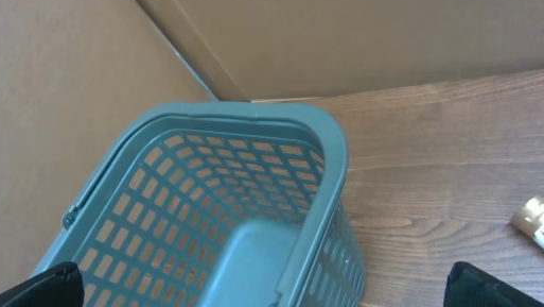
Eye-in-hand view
Prompt: Work out how far pixel (466,53) is from the camera's viewpoint. Use centimeters. Format: JSON
Response: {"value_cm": 55.8}

Prompt: Work out how far pixel (278,242) is from the camera's viewpoint. Use centimeters. Format: JSON
Response: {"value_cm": 54.0}

Prompt: Work out how far pixel (147,56) is from the camera's viewpoint. Use centimeters. Format: JSON
Response: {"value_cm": 72.2}

Prompt: Work out how far pixel (81,241) is from the camera's viewpoint. Use centimeters. Format: JSON
Response: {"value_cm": 38.3}

